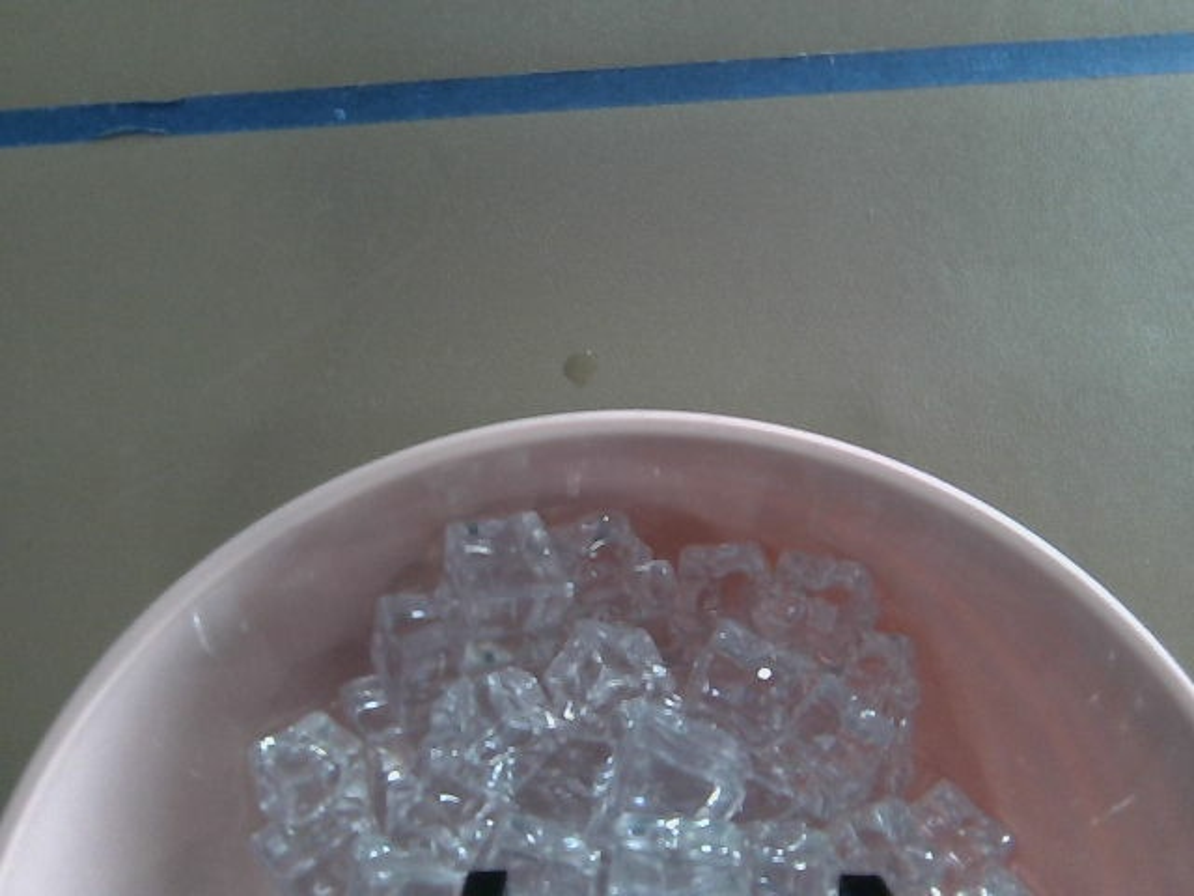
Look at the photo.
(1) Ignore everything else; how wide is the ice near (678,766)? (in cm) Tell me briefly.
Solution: Width-wise, the ice near (678,766) comes in at 1.9 centimeters.
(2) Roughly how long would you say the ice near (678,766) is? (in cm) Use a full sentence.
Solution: The span of the ice near (678,766) along its longest direction is 2.7 centimeters.
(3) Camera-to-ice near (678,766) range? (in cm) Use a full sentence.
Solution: Relative to the camera, the ice near (678,766) sits at a depth of 17.4 centimeters.
